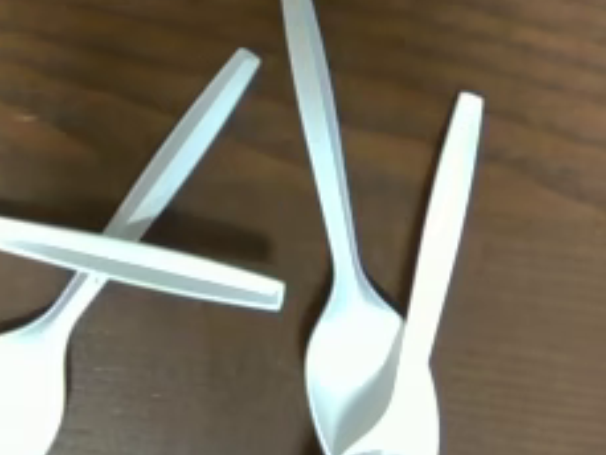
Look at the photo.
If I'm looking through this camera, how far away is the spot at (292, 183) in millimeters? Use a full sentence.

The z-distance from the camera to the spot at (292, 183) is 264 millimetres.

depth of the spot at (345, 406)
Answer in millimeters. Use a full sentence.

The spot at (345, 406) lies at roughly 251 millimetres from the camera.

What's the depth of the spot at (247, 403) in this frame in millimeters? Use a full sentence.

The depth of the spot at (247, 403) is 256 millimetres.

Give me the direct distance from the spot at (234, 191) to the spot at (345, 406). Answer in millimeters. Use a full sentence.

Taking depth into account, the spot at (234, 191) and the spot at (345, 406) are 70 millimetres apart.

